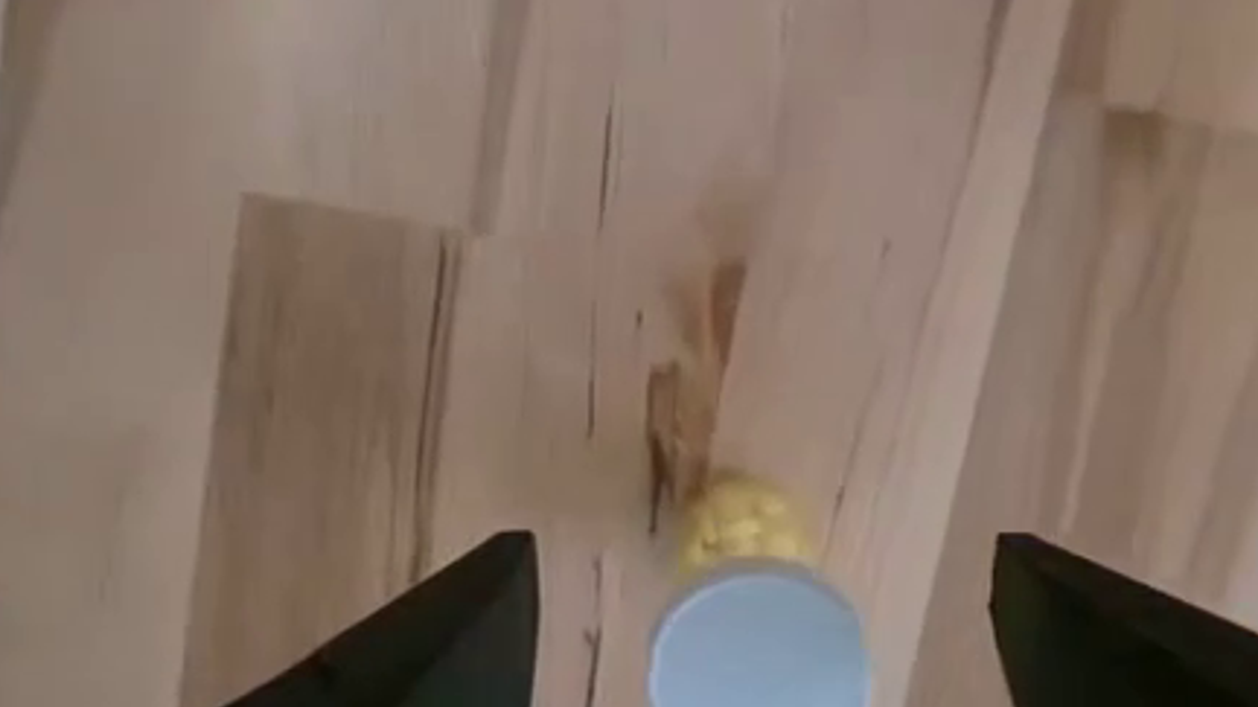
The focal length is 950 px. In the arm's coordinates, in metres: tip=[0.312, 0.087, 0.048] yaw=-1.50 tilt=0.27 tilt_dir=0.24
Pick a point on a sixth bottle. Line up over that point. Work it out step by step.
Sixth bottle: at (758, 673)
Going straight down, the gripper lands at: (778, 571)
Gap right in the image ≈ -0.002 m
Gap up in the image ≈ -0.012 m
Image right, in the arm's axes = (cos(yaw), sin(yaw)) = (cos(-1.50), sin(-1.50)) = (0.071, -0.997)
Image up, in the arm's axes = (-sin(yaw), cos(yaw)) = (0.997, 0.071)
Move = gap right × image right + gap up × image up = -0.002 × (0.071, -0.997) + (-0.012) × (0.997, 0.071) = (-0.012, 0.001) m
Target = tip + move = (0.312, 0.087) + (-0.012, 0.001) = (0.300, 0.088) m
Distance to move = √((-0.012)² + 0.001²) = 0.012 m
Already lined up (within 0.02 m)? 0.012 < 0.02, so yes
